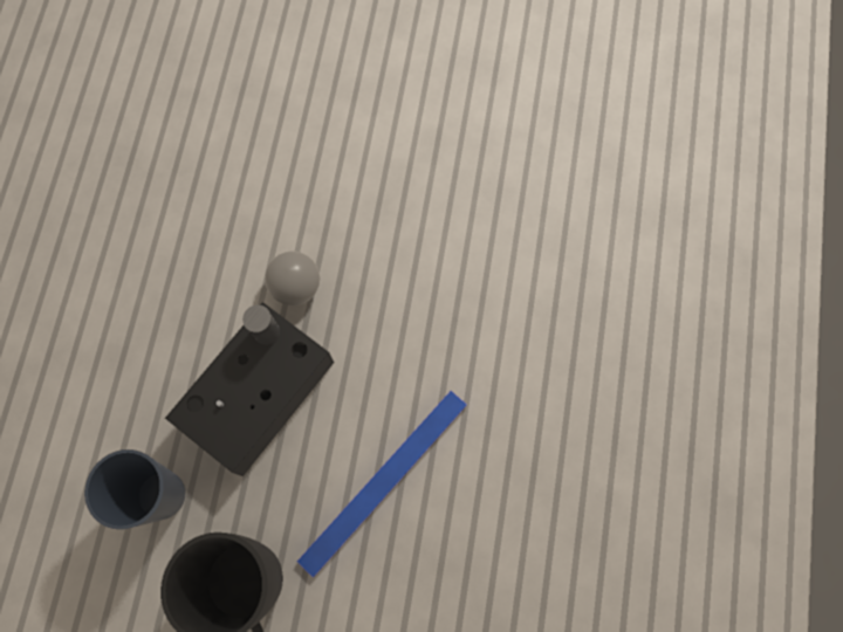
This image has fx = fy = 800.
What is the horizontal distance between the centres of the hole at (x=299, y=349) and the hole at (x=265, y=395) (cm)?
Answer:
about 5.5 cm
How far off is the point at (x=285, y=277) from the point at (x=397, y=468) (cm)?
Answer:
about 22.2 cm
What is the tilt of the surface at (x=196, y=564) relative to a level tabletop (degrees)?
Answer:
about 86°
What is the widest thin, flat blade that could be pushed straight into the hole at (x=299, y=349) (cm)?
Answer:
about 1.6 cm
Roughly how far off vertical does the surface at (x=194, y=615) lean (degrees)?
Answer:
about 3°
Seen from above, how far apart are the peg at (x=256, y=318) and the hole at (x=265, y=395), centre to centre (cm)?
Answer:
about 6.3 cm
